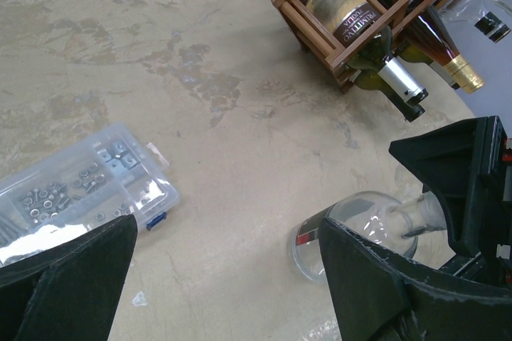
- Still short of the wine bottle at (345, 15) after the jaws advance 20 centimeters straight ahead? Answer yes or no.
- yes
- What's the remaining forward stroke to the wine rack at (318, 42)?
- 30.6 centimeters
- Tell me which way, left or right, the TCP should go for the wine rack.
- right
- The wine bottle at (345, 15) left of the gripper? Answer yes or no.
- no
